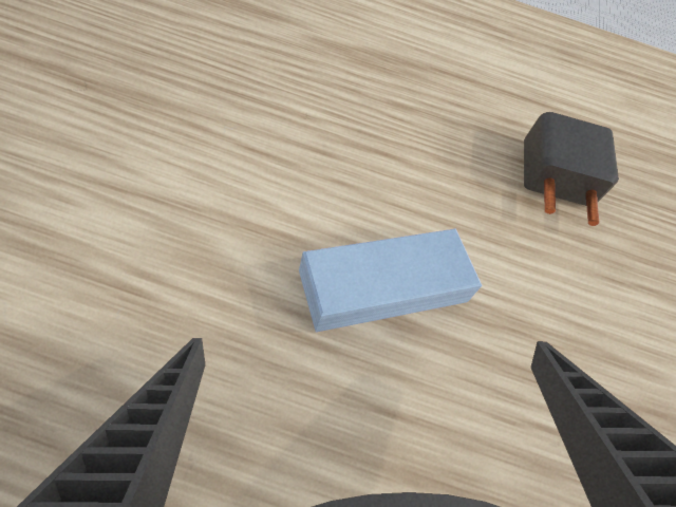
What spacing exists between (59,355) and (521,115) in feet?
0.75

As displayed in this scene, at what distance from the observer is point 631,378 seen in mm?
189

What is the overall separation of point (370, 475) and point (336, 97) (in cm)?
16.6

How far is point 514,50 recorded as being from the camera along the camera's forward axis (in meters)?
0.29

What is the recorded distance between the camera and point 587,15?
1.81m

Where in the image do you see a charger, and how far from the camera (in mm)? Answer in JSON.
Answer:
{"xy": [569, 162], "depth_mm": 213}

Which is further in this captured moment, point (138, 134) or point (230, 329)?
point (138, 134)

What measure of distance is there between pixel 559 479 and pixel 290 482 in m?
0.09

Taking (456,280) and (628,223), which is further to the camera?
(628,223)

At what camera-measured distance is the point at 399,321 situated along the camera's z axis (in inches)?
7.29

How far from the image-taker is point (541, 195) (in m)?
0.23

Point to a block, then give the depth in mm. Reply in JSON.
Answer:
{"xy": [387, 278], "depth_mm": 176}

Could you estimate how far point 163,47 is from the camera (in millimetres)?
240

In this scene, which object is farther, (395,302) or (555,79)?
(555,79)

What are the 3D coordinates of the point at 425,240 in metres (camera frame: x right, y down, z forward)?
(0.032, -0.005, 0.187)

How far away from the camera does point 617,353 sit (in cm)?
19.4

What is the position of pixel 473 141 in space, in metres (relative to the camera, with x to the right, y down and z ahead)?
(0.064, -0.053, 0.242)

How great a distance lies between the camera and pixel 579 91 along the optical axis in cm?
27.6

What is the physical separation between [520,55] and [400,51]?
0.07 meters
